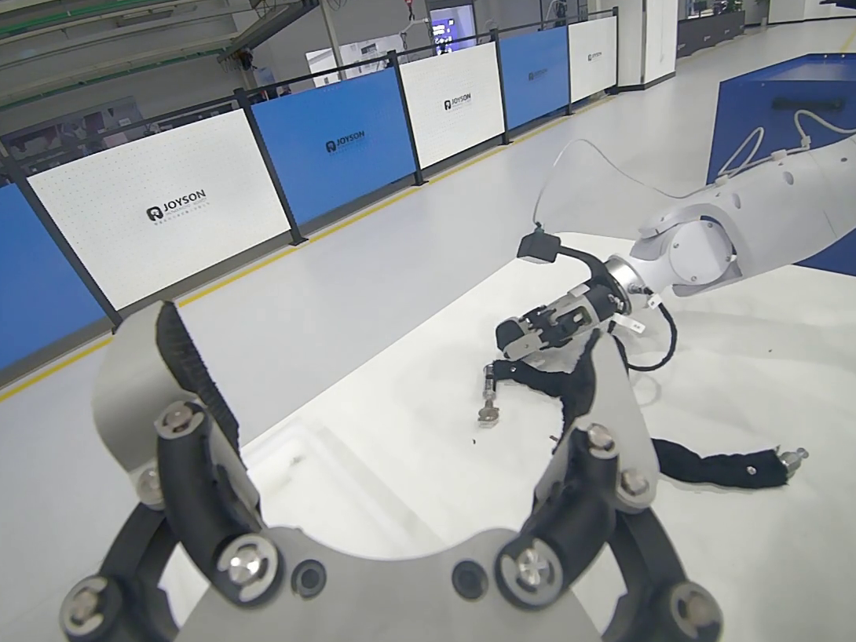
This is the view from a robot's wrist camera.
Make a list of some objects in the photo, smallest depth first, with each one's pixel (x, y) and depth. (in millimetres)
- black fabric-wrapped hose: [763, 468], 331 mm
- white barrier panel: [145, 216], 2444 mm
- blue barrier panel: [329, 147], 3095 mm
- white barrier panel: [454, 100], 3766 mm
- blue barrier panel: [535, 66], 4178 mm
- white barrier panel: [592, 44], 4508 mm

